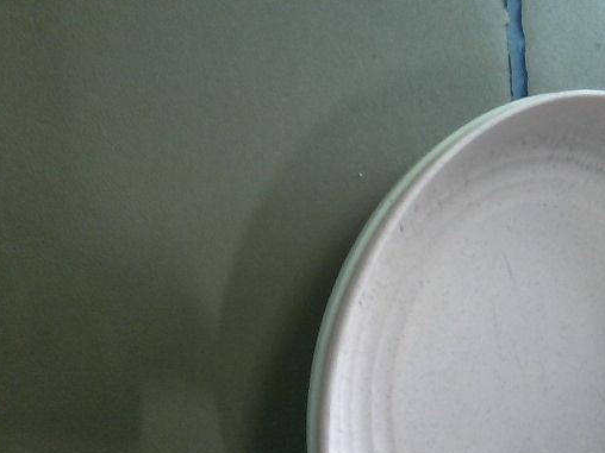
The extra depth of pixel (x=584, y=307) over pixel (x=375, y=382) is 37 millimetres.
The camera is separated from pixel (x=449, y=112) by 217 millimetres.
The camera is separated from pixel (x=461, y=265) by 211 millimetres.
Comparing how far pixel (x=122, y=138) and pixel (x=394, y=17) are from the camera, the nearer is pixel (x=122, y=138).
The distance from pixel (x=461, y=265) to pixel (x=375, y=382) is 55 millimetres.
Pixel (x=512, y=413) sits 226 millimetres from the camera.
